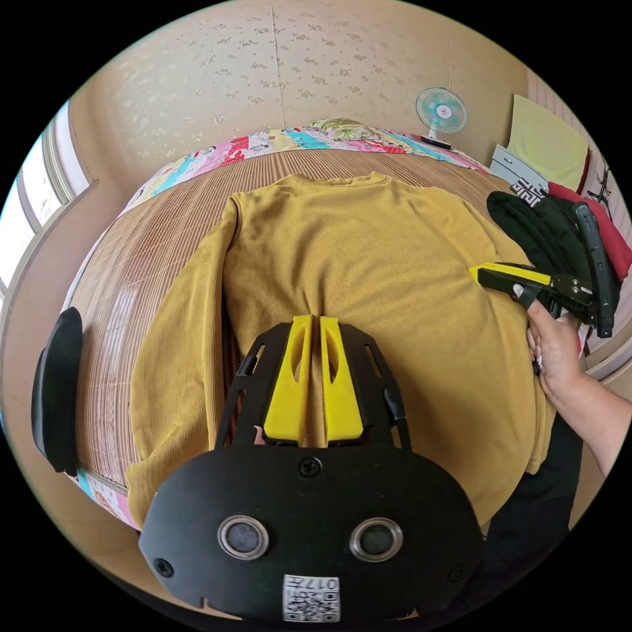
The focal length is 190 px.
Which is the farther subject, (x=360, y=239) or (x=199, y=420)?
(x=360, y=239)

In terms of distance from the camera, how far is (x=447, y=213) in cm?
31.3

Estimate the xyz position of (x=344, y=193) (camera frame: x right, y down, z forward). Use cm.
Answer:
(5.3, -26.3, 32.5)

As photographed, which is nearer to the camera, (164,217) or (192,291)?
(192,291)

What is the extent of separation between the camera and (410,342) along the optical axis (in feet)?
0.615

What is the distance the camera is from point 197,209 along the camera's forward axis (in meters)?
0.367

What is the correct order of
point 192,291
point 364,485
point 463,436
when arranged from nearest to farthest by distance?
point 364,485, point 463,436, point 192,291

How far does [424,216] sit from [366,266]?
0.229m

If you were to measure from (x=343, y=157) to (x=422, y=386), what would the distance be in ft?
2.534

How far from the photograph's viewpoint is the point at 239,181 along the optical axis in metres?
0.431

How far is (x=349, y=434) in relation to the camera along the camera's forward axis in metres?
0.063

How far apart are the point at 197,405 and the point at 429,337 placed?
26.0cm

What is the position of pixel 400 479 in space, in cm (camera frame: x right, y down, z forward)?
(2.5, 4.8, 4.2)

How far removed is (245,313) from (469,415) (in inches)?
10.55

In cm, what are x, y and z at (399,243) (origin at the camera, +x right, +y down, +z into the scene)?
(12.8, -12.6, 26.2)

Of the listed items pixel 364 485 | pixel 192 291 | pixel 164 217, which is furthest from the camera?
pixel 164 217

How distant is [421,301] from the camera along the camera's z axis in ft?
0.691

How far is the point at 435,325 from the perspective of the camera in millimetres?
195

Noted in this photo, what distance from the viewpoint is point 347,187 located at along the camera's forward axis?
339mm

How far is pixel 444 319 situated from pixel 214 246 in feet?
1.024

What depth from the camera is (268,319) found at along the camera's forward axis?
0.199 metres

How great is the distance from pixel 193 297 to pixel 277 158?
26.33 inches

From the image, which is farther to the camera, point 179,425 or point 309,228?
point 309,228
